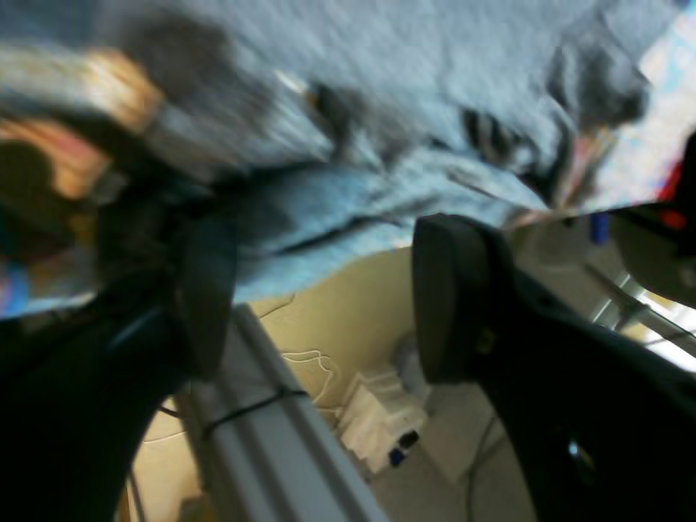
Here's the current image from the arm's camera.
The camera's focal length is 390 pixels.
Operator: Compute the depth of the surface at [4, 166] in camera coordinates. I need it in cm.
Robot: It's about 10.8 centimetres away.
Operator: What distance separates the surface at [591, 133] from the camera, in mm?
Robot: 276 millimetres, roughly.
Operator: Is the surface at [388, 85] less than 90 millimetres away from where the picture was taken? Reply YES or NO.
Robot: NO.
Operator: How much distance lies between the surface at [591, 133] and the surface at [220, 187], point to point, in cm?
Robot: Approximately 25.9 centimetres.
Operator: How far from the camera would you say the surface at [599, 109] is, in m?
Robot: Roughly 0.263 metres.
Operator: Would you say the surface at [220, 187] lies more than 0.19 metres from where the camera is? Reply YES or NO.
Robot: NO.
